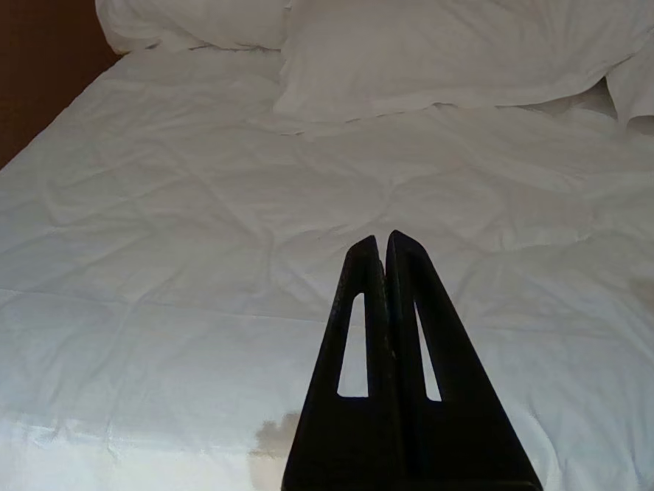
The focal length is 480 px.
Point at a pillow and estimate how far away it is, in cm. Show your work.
Pixel: (384, 56)
Endpoints: (286, 60), (622, 60)
Size in the image = 622 - 286 = 336 px
Real size ≈ 60.8 cm
Distance from the camera = focal length * real size / size in the image = 480 * 60.8 / 336 = 86.9 cm
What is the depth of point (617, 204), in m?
0.686
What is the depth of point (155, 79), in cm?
102.3
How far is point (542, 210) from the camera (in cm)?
68.5
